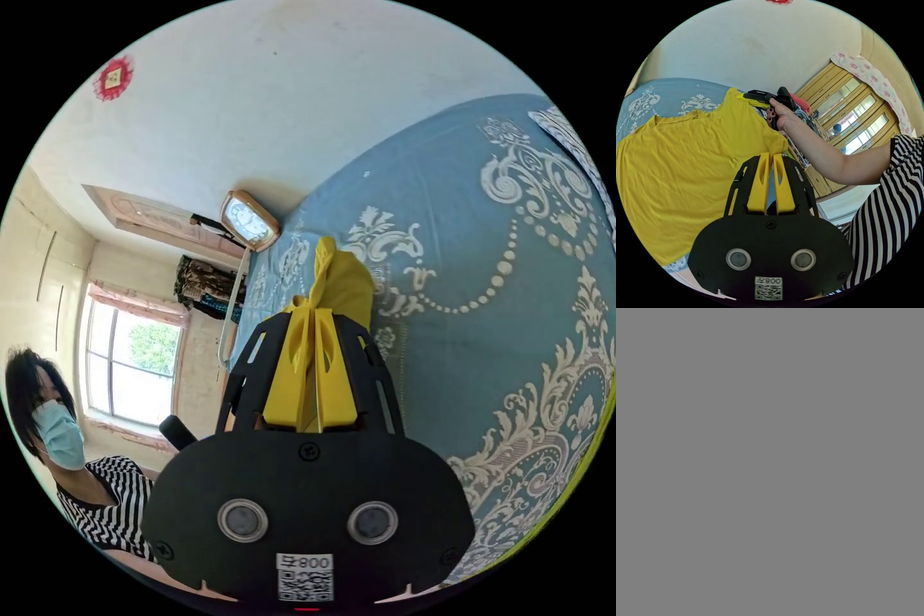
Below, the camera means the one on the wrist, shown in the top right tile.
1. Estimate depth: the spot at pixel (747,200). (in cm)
Approx. 6.6 cm.
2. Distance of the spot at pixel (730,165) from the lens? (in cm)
Approx. 29.6 cm.
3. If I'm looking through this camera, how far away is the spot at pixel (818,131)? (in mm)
Approx. 795 mm.
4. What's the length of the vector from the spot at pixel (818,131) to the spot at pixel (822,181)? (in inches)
Approx. 43.1 in.
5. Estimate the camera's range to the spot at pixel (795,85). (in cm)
Approx. 114.8 cm.
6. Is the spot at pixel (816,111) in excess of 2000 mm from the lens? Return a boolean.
False
